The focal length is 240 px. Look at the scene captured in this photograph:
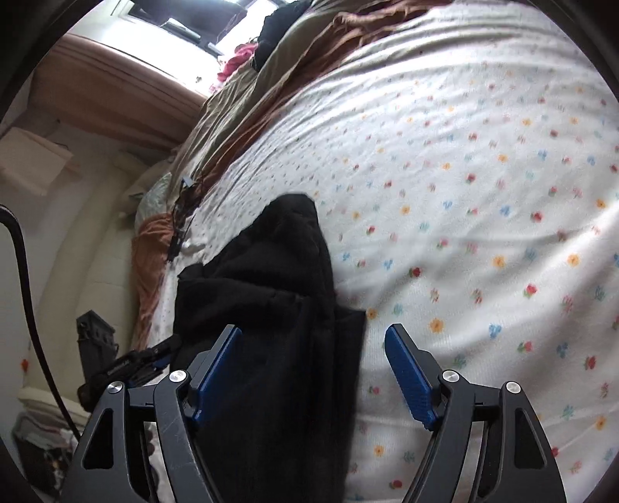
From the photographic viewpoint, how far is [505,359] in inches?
3.19

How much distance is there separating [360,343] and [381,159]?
16.8 cm

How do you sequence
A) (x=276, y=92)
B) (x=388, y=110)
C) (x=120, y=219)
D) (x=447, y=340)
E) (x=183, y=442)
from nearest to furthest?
1. (x=183, y=442)
2. (x=447, y=340)
3. (x=388, y=110)
4. (x=276, y=92)
5. (x=120, y=219)

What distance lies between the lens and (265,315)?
183 mm

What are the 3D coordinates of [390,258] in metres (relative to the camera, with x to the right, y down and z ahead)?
(0.054, -0.006, 0.159)

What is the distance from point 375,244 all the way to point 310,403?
0.12m

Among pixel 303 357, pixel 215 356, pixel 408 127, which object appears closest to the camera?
pixel 215 356

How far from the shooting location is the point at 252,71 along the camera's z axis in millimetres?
921

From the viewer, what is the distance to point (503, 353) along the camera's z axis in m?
0.08

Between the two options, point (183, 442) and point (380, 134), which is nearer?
point (183, 442)

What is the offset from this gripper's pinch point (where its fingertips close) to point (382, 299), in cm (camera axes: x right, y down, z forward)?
(4.4, -1.5, 2.1)

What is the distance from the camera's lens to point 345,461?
11.3 centimetres

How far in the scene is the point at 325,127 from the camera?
12.63 inches

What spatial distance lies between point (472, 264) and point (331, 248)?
12.0cm

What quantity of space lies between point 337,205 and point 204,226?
0.48 metres

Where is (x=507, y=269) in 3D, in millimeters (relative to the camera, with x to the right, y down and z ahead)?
(106, 1, 97)

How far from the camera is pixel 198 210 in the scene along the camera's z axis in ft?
2.34

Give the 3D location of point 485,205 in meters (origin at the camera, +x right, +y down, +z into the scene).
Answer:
(0.110, -0.039, 0.119)

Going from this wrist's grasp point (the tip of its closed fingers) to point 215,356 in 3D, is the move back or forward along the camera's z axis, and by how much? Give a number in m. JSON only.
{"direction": "back", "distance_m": 0.042}

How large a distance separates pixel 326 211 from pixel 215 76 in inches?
69.97

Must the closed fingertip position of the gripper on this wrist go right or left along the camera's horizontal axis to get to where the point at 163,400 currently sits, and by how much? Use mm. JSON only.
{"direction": "left", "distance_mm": 49}

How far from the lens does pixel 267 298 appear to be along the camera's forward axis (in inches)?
7.24

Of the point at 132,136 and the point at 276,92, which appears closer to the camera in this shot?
the point at 276,92

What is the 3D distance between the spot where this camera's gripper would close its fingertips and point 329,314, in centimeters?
3.3

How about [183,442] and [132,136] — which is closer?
[183,442]

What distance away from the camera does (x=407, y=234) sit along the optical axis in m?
0.16
